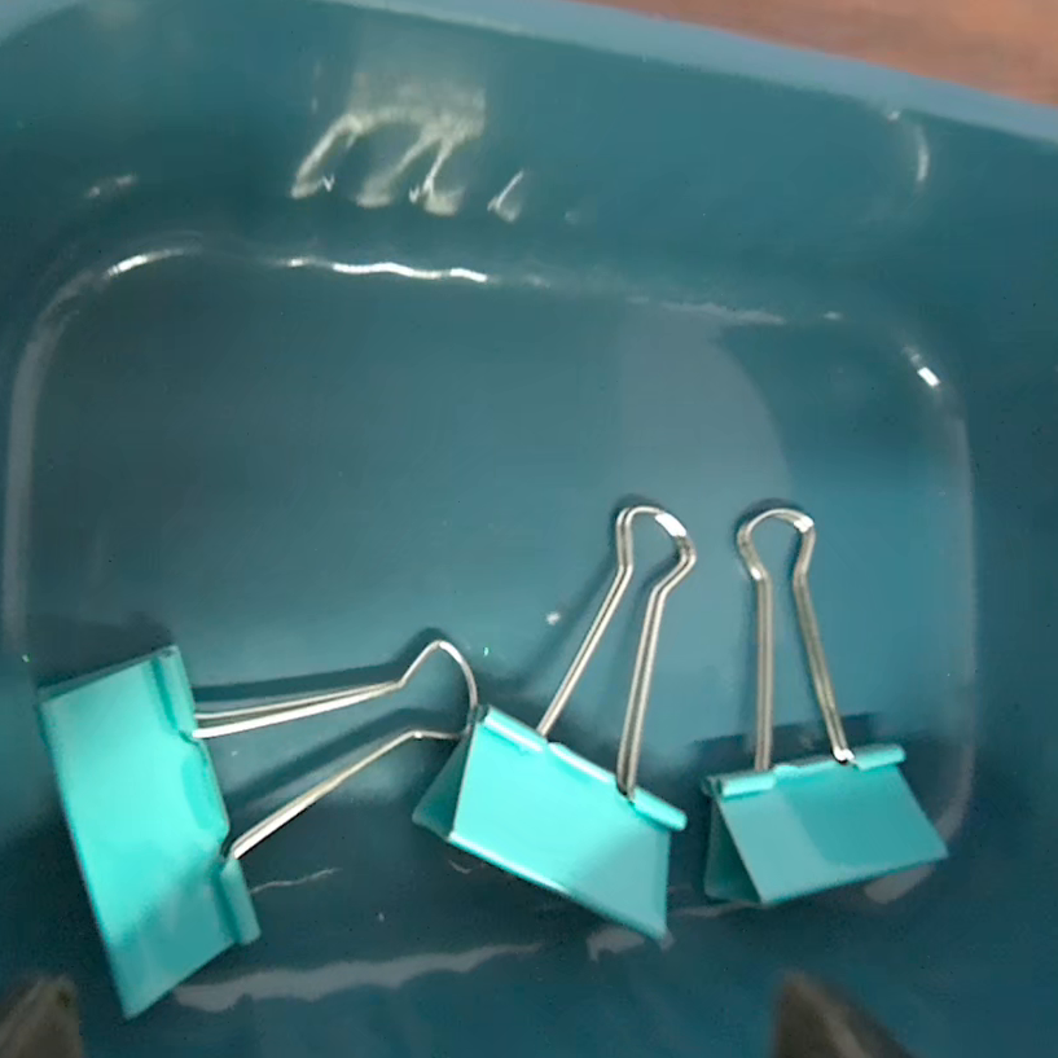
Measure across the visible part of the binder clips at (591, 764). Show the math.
Physical size ≈ 7.6 cm
Opposite edges: (535, 882), (693, 550)
Apparent size = sqrt((693 - 535)^2 + (882 - 550)^2) = 368 px
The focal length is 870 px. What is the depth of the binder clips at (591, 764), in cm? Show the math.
Distance from the camera = focal length * physical size / apparent size = 870 * 7.6 / 368 = 18.0 cm
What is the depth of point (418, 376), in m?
0.18
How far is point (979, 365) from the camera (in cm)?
21.9
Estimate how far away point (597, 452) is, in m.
0.19
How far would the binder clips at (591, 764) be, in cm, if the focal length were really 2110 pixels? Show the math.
Distance from the camera = focal length * physical size / apparent size = 2110 * 7.6 / 368 = 43.6 cm
